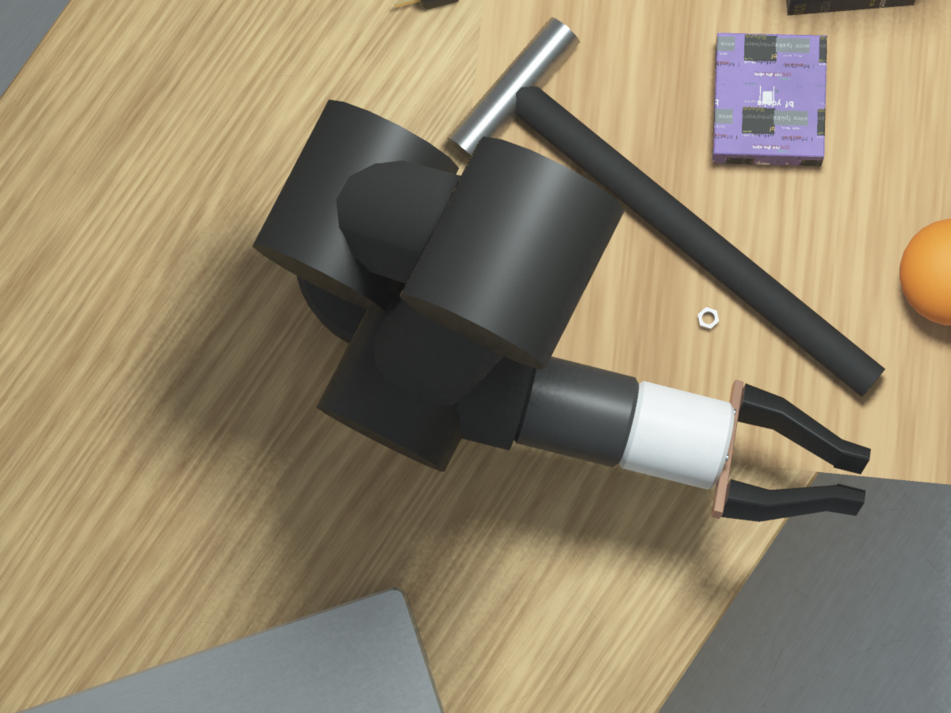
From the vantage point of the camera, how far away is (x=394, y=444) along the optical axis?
154.3 cm

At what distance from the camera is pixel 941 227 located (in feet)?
5.36

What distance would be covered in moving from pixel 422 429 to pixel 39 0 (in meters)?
1.20

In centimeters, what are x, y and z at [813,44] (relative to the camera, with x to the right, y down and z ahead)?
(22.9, -21.1, 168.1)

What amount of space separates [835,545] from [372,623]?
888 mm

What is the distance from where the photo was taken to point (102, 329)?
1.71 m

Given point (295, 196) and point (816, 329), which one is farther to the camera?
point (816, 329)

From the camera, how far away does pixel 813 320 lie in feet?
5.44

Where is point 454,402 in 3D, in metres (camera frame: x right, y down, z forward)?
(-0.013, 0.029, 1.537)

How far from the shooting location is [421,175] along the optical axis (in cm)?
143.2

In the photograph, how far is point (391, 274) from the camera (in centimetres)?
144.6

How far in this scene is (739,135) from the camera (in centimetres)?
167.5

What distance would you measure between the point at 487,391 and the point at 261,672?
270mm

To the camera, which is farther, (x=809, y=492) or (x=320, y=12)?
(x=320, y=12)

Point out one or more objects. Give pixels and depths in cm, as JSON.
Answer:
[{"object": "nut", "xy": [712, 312], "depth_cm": 168.2}]

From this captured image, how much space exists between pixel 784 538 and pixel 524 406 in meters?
0.95

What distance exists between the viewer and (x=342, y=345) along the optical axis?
1.70 m

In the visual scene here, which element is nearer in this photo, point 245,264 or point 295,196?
point 295,196
